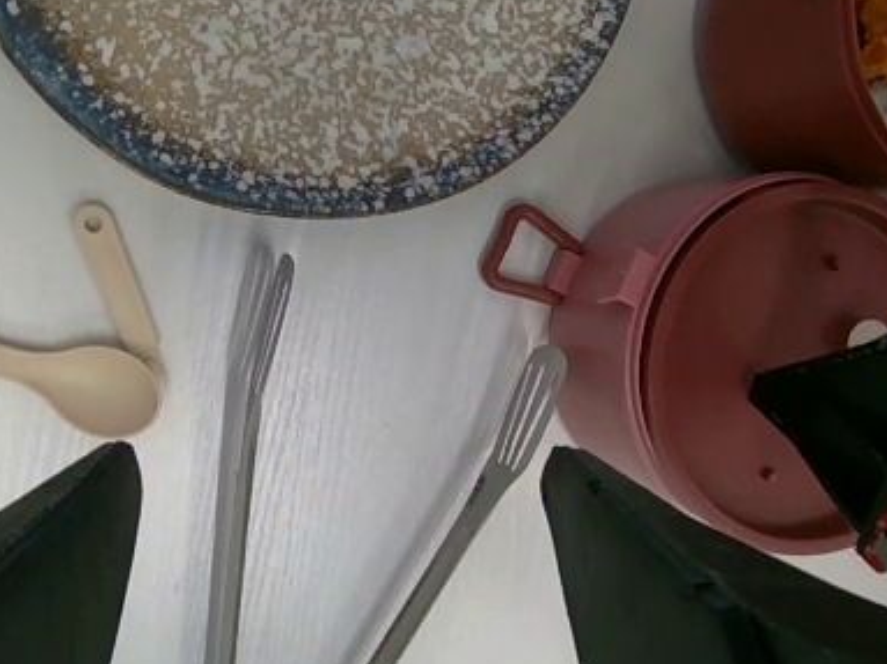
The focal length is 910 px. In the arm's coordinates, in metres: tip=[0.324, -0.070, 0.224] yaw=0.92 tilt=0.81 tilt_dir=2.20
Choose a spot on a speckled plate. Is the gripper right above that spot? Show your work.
Speckled plate: at (281, 45)
Spot straight below the gripper: (195, 351)
Gap right in the picture ≈ 0.031 m
Gap up in the picture ≈ 0.116 m
Picture right, in the arm's axes = (cos(yaw), sin(yaw)) = (cos(0.92), sin(0.92)) = (0.606, 0.796)
Picture up, in the arm's axes = (-sin(yaw), cos(yaw)) = (-0.796, 0.606)
Move = gap right × picture right + gap up × picture up = 0.031 × (0.606, 0.796) + 0.116 × (-0.796, 0.606) = (-0.074, 0.095) m
New position = tip + move = (0.324, -0.070) + (-0.074, 0.095) = (0.250, 0.025) m
Distance to move = √((-0.074)² + 0.095²) = 0.120 m
Lined up (within 0.02 m)? 0.120 ≥ 0.02, so no
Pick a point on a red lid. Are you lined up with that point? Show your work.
Red lid: at (802, 262)
Spot straight below the gripper: (195, 351)
Gap right in the picture ≈ 0.229 m
Gap up in the picture ≈ 0.037 m
Picture right, in the arm's axes = (cos(yaw), sin(yaw)) = (cos(0.92), sin(0.92)) = (0.606, 0.796)
Picture up, in the arm's axes = (-sin(yaw), cos(yaw)) = (-0.796, 0.606)
Move = gap right × picture right + gap up × picture up = 0.229 × (0.606, 0.796) + 0.037 × (-0.796, 0.606) = (0.109, 0.205) m
New position = tip + move = (0.324, -0.070) + (0.109, 0.205) = (0.433, 0.135) m
Distance to move = √(0.109² + 0.205²) = 0.232 m
Lined up (within 0.02 m)? 0.232 ≥ 0.02, so no
